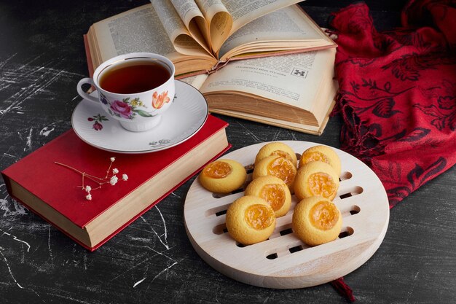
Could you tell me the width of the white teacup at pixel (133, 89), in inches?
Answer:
roughly 4.4 inches
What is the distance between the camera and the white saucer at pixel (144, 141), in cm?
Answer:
Depth: 91.5 centimetres.
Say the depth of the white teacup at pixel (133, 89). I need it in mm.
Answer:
931 millimetres from the camera.
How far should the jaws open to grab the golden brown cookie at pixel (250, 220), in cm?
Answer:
Maybe 4.9 centimetres.
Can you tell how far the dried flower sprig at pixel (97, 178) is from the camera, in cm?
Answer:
Roughly 87.9 centimetres from the viewpoint.
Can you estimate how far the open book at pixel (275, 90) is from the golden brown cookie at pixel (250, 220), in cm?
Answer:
~24.9 centimetres
